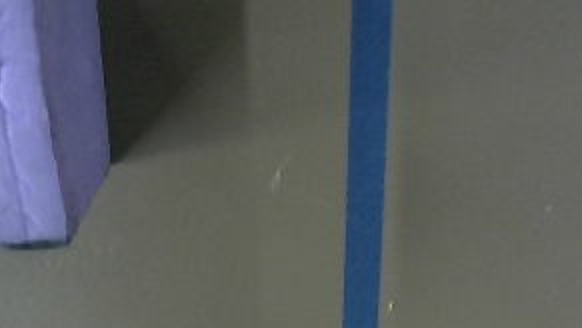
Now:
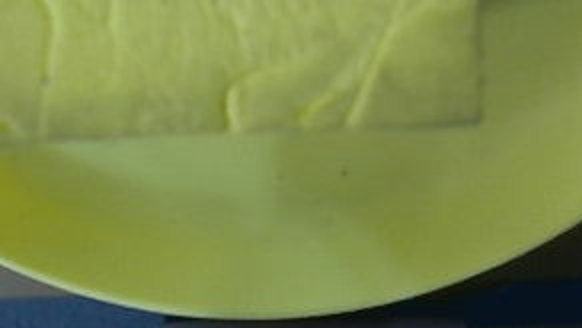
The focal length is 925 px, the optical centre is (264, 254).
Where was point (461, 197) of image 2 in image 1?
out of view
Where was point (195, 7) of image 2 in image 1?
out of view
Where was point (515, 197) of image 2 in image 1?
out of view
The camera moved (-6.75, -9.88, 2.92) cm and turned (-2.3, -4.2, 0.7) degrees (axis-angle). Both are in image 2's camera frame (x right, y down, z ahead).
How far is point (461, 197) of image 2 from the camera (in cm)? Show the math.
In image 1: out of view, so can't triangulate
Estimated depth ≈ 16.7 cm
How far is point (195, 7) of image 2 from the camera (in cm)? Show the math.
In image 1: out of view, so can't triangulate
Estimated depth ≈ 10.6 cm
